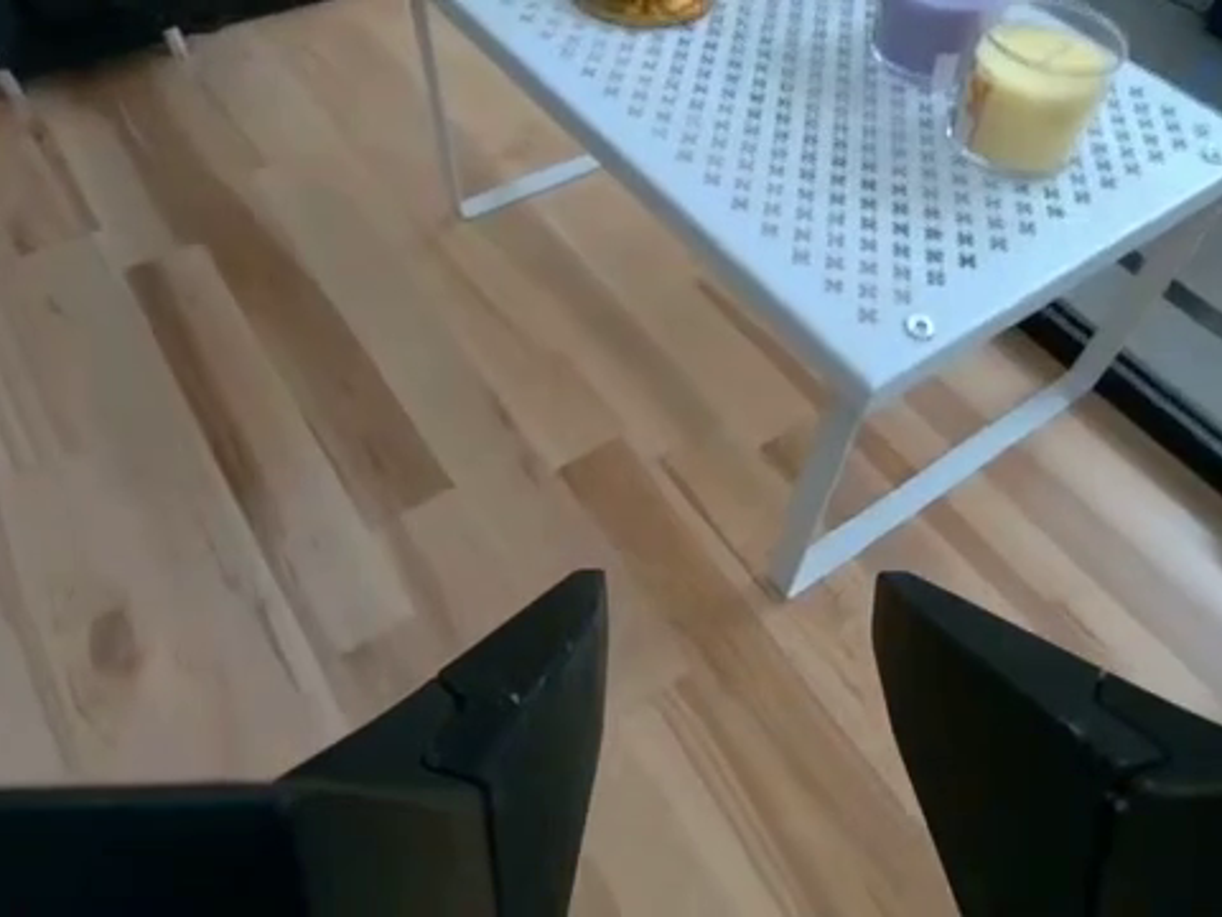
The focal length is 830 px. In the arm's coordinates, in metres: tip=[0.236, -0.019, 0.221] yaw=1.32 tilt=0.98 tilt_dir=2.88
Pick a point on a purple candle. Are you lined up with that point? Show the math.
Purple candle: at (935, 36)
Spot straight below the gripper: (689, 887)
Gap right in the image ~ 0.093 m
Gap up in the image ~ 0.277 m
Image right, in the arm's axes = (cos(yaw), sin(yaw)) = (cos(1.32), sin(1.32)) = (0.248, 0.969)
Image up, in the arm's axes = (-sin(yaw), cos(yaw)) = (-0.969, 0.248)
Move = gap right * image right + gap up * image up = 0.093 * (0.248, 0.969) + 0.277 * (-0.969, 0.248) = (-0.245, 0.159) m
Target = tip + move = (0.236, -0.019) + (-0.245, 0.159) = (-0.009, 0.140) m
Distance to move = sqrt((-0.245)**2 + 0.159**2) = 0.292 m
Lined up (within 0.02 m)? 0.292 >= 0.02, so no
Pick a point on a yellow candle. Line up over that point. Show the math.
Yellow candle: at (1045, 67)
Spot straight below the gripper: (689, 887)
Gap right in the image ~ 0.115 m
Gap up in the image ~ 0.220 m
Image right, in the arm's axes = (cos(yaw), sin(yaw)) = (cos(1.32), sin(1.32)) = (0.248, 0.969)
Image up, in the arm's axes = (-sin(yaw), cos(yaw)) = (-0.969, 0.248)
Move = gap right * image right + gap up * image up = 0.115 * (0.248, 0.969) + 0.220 * (-0.969, 0.248) = (-0.185, 0.166) m
Target = tip + move = (0.236, -0.019) + (-0.185, 0.166) = (0.051, 0.147) m
Distance to move = sqrt((-0.185)**2 + 0.166**2) = 0.249 m
Lined up already (within 0.02 m)? 0.249 >= 0.02, so no
